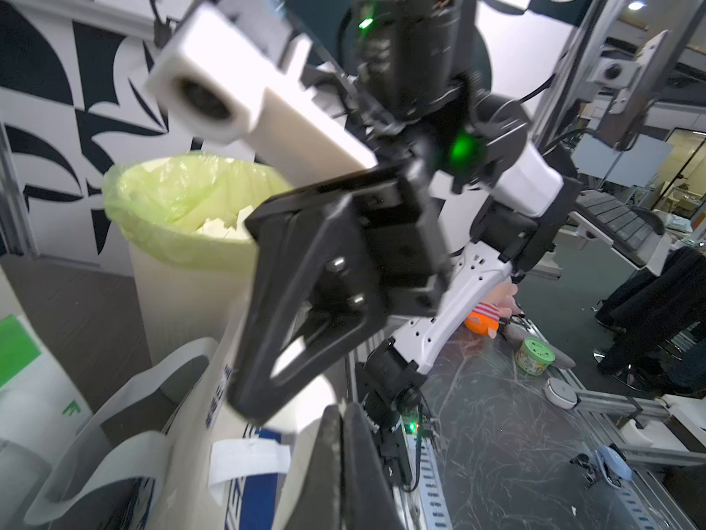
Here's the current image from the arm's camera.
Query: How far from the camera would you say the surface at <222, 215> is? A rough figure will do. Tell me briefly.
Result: I'd estimate 52 cm.
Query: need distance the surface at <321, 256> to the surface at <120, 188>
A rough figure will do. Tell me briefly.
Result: My estimate is 32 cm.
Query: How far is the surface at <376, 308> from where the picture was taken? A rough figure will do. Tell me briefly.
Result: Somewhere near 14 cm.
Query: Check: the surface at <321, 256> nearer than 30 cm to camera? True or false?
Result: true
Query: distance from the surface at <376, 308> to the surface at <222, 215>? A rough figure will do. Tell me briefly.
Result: Somewhere around 47 cm.
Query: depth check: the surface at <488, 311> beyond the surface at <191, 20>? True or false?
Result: true
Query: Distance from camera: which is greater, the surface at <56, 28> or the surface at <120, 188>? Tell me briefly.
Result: The farther one is the surface at <56, 28>.
